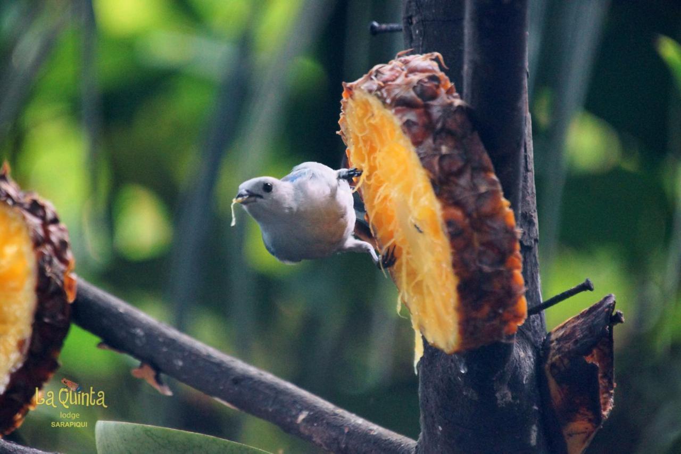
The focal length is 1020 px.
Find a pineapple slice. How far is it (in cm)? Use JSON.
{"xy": [435, 204], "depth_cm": 48.6}
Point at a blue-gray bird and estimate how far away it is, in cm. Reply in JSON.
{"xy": [306, 213], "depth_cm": 61.8}
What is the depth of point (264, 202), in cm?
60.5
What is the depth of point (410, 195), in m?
0.50
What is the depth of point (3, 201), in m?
0.72
